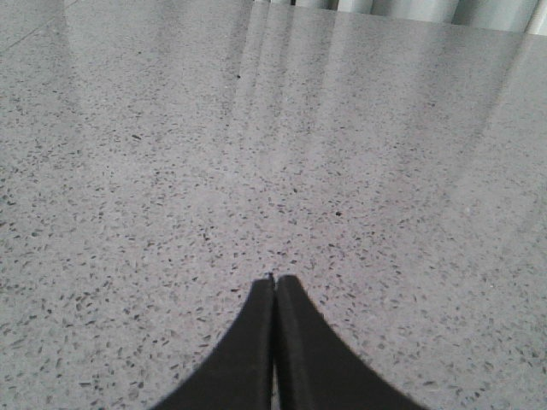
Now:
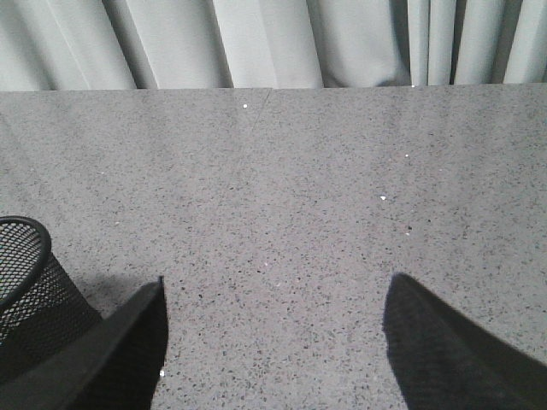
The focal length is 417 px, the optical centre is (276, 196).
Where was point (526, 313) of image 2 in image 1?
[337, 130]
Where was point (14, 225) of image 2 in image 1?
out of view
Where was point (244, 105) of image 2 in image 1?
out of view
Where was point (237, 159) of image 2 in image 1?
[50, 17]
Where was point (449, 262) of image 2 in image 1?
[273, 98]
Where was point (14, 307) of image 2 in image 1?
out of view
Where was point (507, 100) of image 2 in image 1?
[337, 16]
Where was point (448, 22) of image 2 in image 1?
out of view
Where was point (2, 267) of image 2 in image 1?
out of view
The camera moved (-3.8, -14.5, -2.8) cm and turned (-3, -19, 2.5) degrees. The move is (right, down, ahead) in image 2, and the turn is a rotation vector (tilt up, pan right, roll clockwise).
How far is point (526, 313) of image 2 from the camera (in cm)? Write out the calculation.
Match in image 1: (337, 130)
Lens distortion: small
Without the rotation = (337, 130) rotated by (3, 19, -2.5) degrees = (489, 92)
Shift in y = 92 - 313 = -221 px
Pixels from centre = 92 - 196 = -104 px
Depth = (focal length · move down - pixels from centre · move ahead) / shift = (417 · (-14.5) - (-104) · (-2.8)) / (-221) = (-6046.5 - 291.2) / (-221) = -6337.7 / (-221) = 28.7 cm
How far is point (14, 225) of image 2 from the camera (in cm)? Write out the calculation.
Match in image 1: out of view, so can't triangulate
Depth ≈ 29.0 cm
